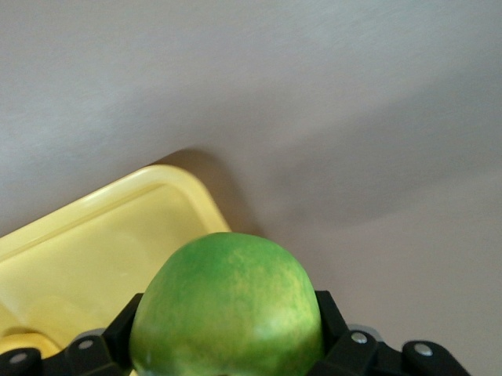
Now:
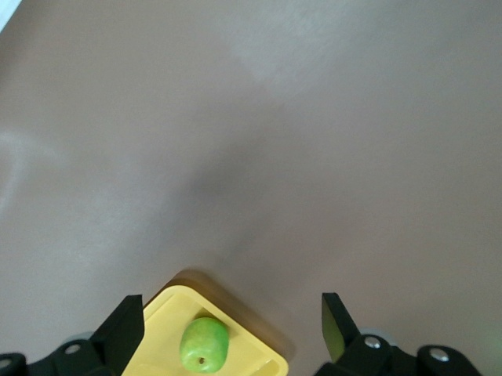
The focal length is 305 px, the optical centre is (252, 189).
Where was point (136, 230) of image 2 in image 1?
[119, 26]
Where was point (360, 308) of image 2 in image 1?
[449, 320]
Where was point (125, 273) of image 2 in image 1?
[65, 118]
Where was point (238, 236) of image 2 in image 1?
[320, 119]
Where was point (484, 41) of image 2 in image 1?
out of view
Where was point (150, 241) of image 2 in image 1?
[142, 65]
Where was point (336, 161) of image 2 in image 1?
out of view
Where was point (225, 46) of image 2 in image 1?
out of view
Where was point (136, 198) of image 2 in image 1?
out of view
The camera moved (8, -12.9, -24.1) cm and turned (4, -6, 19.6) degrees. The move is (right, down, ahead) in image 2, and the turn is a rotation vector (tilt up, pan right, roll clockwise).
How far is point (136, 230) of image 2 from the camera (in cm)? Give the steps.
Match in image 1: (119, 26)
Lens distortion: small
Corrected for the turn = (119, 26) rotated by (-4, 6, -19.6) degrees = (119, 103)
Shift in y = 103 - 230 = -127 px
Pixels from centre = 103 - 189 = -86 px
Depth = (focal length · move down - pixels from centre · move ahead) / shift = (305 · (-12.9) - (-86) · (-24.1)) / (-127) = (-3934.5 - 2072.6) / (-127) = -6007.1 / (-127) = 47.3 cm
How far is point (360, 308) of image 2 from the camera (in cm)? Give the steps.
Match in image 1: (449, 320)
Lens distortion: small
Corrected for the turn = (449, 320) rotated by (-4, 6, -19.6) degrees = (545, 269)
Shift in x = 545 - 360 = 185 px
Pixels from centre = 545 - 252 = 293 px
Depth = (focal length · move right - pixels from centre · move ahead) / shift = (305 · 8 - 293 · (-24.1)) / 185 = (2440 - (-7061.3)) / 185 = 9501.3 / 185 = 51.4 cm
